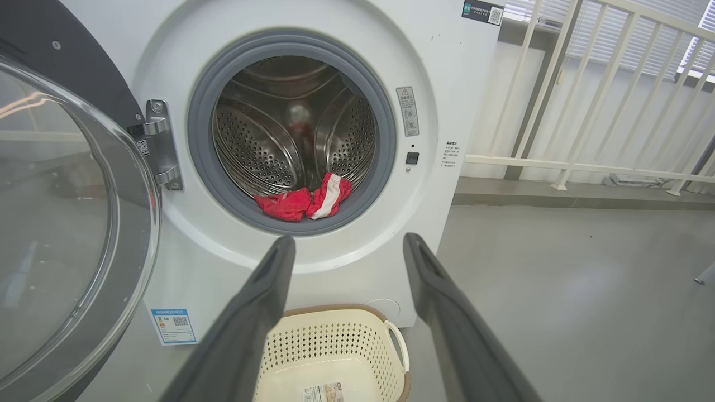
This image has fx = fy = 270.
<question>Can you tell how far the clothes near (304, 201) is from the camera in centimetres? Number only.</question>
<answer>54.6</answer>
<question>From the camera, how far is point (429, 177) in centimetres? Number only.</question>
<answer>49.6</answer>
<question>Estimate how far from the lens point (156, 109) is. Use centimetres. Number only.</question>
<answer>37.7</answer>
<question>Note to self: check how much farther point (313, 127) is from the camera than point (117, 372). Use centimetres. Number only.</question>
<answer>22.9</answer>
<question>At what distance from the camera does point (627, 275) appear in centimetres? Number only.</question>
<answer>104.5</answer>
